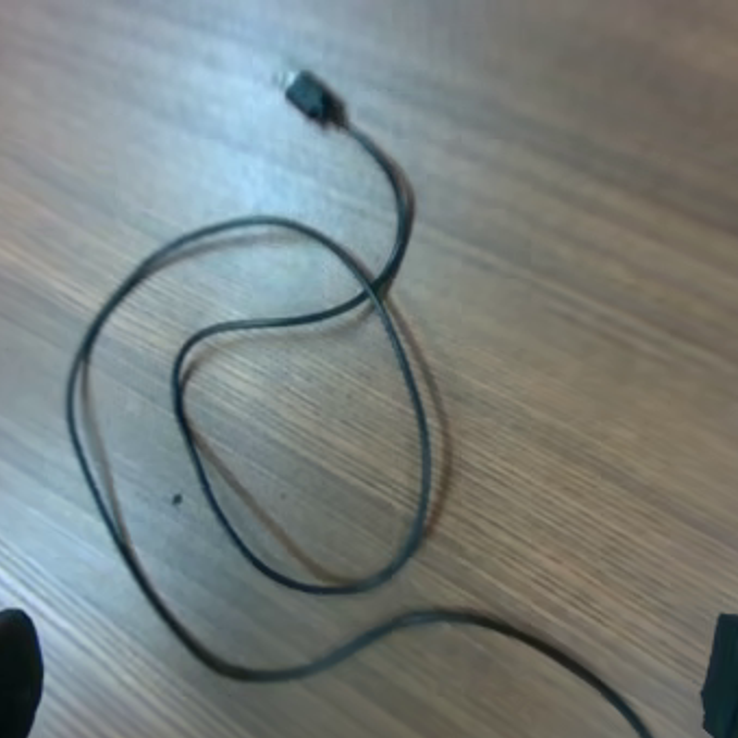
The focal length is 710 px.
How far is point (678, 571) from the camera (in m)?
0.265
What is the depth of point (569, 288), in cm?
27.5
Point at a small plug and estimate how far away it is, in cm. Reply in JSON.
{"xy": [312, 96], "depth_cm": 29.7}
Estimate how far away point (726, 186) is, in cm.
25.9
